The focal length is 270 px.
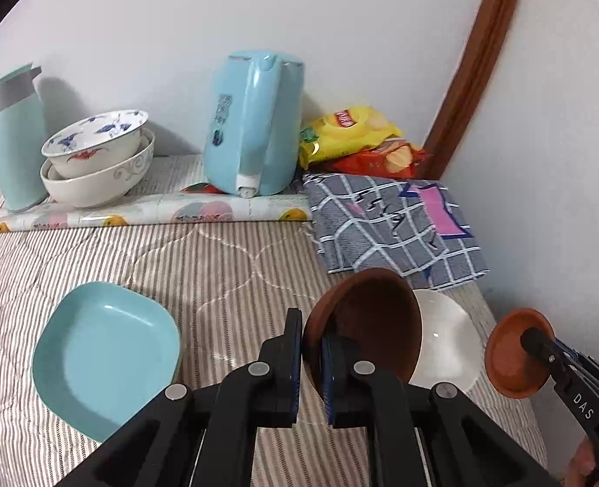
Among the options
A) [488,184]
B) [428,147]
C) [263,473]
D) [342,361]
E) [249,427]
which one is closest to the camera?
[249,427]

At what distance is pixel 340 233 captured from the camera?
0.306 meters

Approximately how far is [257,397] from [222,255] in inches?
10.30

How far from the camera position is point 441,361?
9.66 inches

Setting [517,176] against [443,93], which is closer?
[517,176]

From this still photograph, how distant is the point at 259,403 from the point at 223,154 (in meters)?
0.330

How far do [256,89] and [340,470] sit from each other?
377 mm

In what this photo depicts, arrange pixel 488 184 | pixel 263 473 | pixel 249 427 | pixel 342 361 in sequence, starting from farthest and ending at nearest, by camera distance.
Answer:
pixel 488 184
pixel 263 473
pixel 342 361
pixel 249 427

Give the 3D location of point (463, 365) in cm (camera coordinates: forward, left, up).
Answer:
(22.4, -17.5, -13.0)

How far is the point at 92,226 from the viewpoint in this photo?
28.6 cm

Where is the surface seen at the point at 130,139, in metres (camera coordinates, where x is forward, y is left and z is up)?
(0.284, 0.226, 0.139)

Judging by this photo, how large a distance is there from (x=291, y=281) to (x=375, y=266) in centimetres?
9.9

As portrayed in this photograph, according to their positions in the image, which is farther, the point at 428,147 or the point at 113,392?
the point at 428,147

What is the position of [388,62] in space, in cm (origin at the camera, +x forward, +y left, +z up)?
(41.1, -16.9, 35.3)

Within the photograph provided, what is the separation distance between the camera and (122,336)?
0.666ft

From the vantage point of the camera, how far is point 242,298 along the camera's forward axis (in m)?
0.281

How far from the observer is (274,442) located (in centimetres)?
18.4

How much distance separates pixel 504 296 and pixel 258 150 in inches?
20.71

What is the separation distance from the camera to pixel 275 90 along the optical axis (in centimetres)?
24.6

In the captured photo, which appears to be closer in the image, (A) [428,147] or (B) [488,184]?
(B) [488,184]

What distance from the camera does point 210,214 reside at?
0.328m

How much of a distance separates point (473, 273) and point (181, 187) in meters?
0.469

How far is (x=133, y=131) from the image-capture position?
0.913 feet
